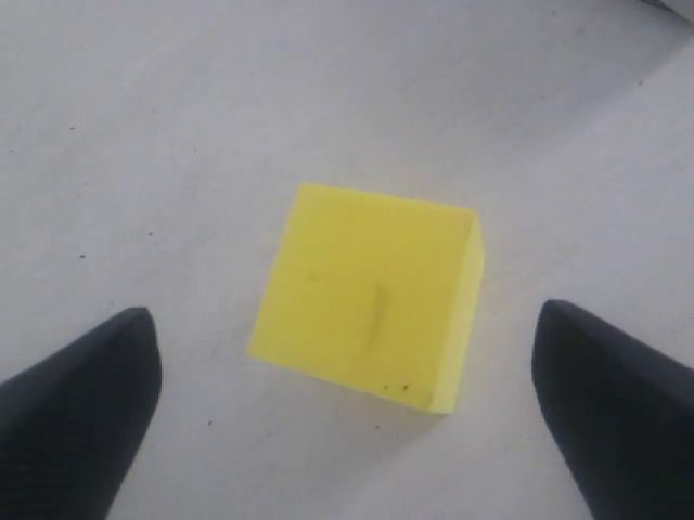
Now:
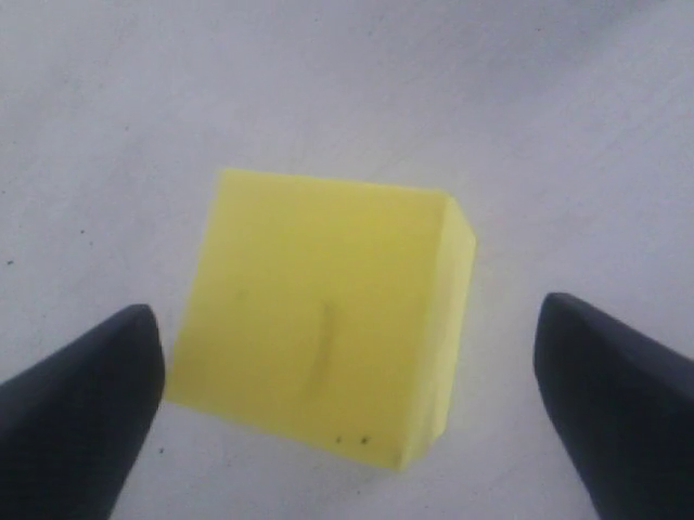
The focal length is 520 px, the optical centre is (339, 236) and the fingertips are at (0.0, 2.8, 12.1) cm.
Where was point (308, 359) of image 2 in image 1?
[364, 327]
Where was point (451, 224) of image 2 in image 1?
[474, 237]
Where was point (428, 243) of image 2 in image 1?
[458, 247]
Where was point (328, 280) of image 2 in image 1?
[381, 269]
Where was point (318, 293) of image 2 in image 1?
[372, 278]
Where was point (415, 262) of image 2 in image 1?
[448, 260]
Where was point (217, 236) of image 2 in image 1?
[296, 233]
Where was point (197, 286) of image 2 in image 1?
[280, 269]
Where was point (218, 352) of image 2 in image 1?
[294, 319]
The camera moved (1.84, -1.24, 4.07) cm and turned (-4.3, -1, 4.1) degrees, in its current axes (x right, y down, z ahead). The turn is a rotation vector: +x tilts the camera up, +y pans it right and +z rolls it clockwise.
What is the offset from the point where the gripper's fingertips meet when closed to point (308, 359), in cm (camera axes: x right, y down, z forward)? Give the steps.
Match in image 1: (364, 327)
Lens distortion: small
Corrected for the turn = (364, 327) rotated by (4.3, 1, -4.1) degrees = (378, 285)
Parallax in y = 285 - 359 = -74 px
Pixels from centre = 285 - 236 = 49 px
Depth = (focal length * move down - pixels from centre * move ahead) / parallax = (520 * (-1.24) - 49 * 4.07) / (-74) = (-644.8 - 199.43) / (-74) = -844.23 / (-74) = 11.4 cm
Right of the camera = (x - centre x) * depth / focal length = (308 - 339) * 11.4 / 520 = -0.7 cm
Down from the camera = (y - centre y) * depth / focal length = (359 - 236) * 11.4 / 520 = 2.7 cm
Offset = (right, down, depth) - fingertips = (-0.7, 2.7, 11.4) - (0.0, 2.8, 12.1) = (-0.7, -0.1, -0.7) cm
Is that point where the fingertips would close? yes
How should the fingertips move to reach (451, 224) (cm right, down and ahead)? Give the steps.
Match in image 1: (474, 237)
Lens distortion: small
Corrected for the turn = (474, 237) rotated by (4.3, 1, -4.1) degrees = (483, 188)
Parallax in y = 188 - 224 = -36 px
Pixels from centre = 188 - 236 = -48 px
Depth = (focal length * move down - pixels from centre * move ahead) / parallax = (520 * (-1.24) - (-48) * 4.07) / (-36) = (-644.8 - (-195.36)) / (-36) = -449.44 / (-36) = 12.5 cm
Right of the camera = (x - centre x) * depth / focal length = (451 - 339) * 12.5 / 520 = 2.7 cm
Down from the camera = (y - centre y) * depth / focal length = (224 - 236) * 12.5 / 520 = -0.3 cm
Offset = (right, down, depth) - fingertips = (2.7, -0.3, 12.5) - (0.0, 2.8, 12.1) = (2.7, -3.1, 0.4) cm
Is that point where the fingertips would close? no
